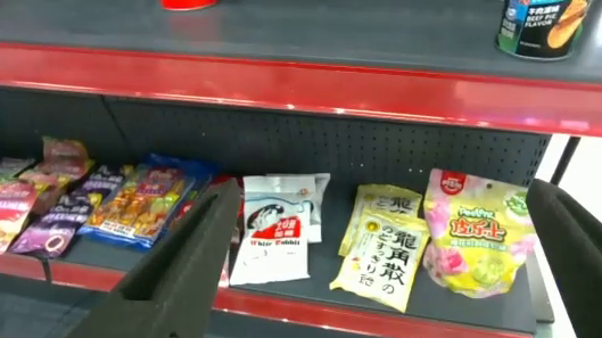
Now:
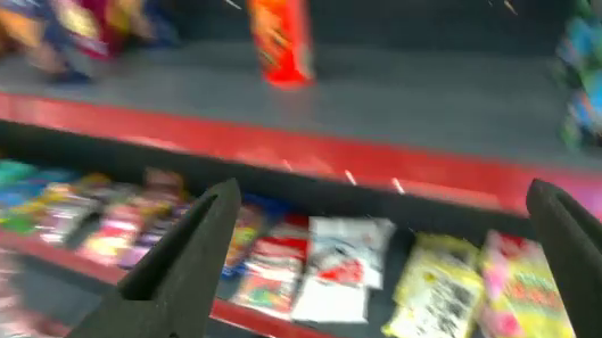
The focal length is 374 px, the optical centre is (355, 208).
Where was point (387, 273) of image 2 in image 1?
[325, 224]
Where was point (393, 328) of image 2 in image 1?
[340, 281]
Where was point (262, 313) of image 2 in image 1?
hidden
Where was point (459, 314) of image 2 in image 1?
[405, 260]
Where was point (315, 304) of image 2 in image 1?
[255, 266]
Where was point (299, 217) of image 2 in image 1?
[230, 179]
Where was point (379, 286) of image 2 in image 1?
[319, 239]
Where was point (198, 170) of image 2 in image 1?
[105, 135]
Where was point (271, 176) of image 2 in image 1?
[192, 136]
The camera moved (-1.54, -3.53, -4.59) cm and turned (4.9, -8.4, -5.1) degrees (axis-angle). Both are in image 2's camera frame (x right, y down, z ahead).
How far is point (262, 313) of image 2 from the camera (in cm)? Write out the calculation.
In image 1: hidden, so can't triangulate
Depth: about 71.7 cm
